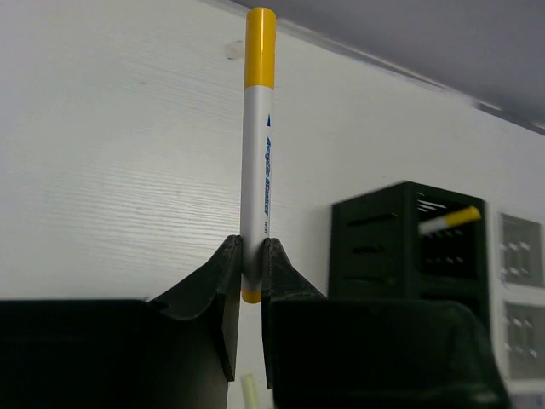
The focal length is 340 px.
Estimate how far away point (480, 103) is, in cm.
61.0
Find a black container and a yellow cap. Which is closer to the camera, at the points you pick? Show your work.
Black container: pixel (381, 259), depth ~ 32.5 cm
Yellow cap: pixel (260, 19), depth ~ 12.9 cm
Depths: 12.9 < 32.5
Closer to the camera: yellow cap
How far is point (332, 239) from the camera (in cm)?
40.9
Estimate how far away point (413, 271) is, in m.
0.300
